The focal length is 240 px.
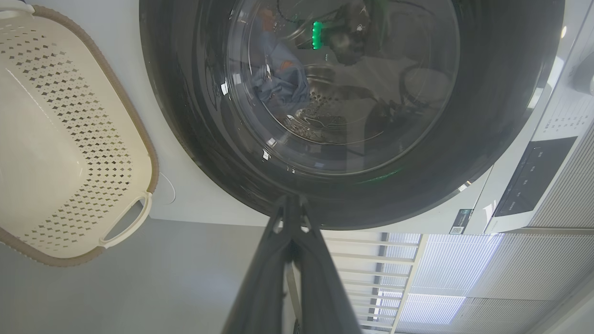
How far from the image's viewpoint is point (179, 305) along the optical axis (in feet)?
2.030

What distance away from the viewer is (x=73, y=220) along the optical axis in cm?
34.8

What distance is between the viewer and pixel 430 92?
28.4 cm

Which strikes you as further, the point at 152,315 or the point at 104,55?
the point at 152,315

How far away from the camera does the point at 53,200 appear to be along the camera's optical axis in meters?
0.362

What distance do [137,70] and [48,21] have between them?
0.102 metres

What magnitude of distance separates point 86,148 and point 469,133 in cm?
57.8

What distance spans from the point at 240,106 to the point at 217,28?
10.4 cm

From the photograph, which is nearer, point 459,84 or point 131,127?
point 459,84

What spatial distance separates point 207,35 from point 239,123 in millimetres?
119

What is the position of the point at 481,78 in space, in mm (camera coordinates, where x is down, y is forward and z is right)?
(-95, 243, 200)

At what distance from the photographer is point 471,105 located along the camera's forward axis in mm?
261

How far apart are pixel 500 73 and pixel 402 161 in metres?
0.146

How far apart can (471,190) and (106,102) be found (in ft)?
1.864

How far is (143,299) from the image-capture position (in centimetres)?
50.6

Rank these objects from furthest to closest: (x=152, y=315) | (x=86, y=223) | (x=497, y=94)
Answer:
1. (x=152, y=315)
2. (x=86, y=223)
3. (x=497, y=94)

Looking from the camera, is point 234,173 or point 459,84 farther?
point 234,173

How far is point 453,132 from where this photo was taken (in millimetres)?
285

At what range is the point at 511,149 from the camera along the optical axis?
1.001ft

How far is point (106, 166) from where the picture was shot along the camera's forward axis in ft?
1.319

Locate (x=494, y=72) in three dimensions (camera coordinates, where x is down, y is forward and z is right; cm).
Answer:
(-9.8, 23.0, 20.4)

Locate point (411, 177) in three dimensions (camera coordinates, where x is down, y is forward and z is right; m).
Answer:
(0.014, 0.326, 0.160)

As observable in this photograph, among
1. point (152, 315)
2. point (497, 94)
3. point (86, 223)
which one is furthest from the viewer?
point (152, 315)
